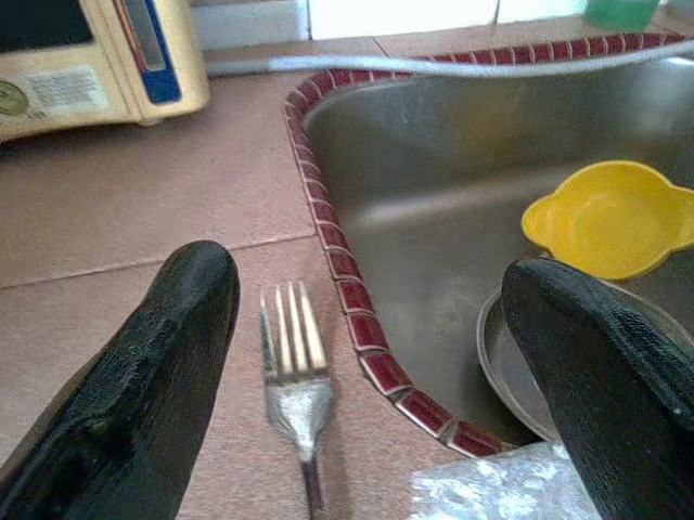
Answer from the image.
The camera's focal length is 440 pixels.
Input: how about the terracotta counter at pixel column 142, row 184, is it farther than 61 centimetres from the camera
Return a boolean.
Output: false
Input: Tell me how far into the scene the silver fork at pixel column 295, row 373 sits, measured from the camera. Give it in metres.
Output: 0.169 metres
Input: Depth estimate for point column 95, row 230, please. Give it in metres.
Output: 0.229 metres
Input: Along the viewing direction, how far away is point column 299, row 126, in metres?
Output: 0.305 metres
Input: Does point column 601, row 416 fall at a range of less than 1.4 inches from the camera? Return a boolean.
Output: false
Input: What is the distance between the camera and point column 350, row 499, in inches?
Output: 5.4 inches
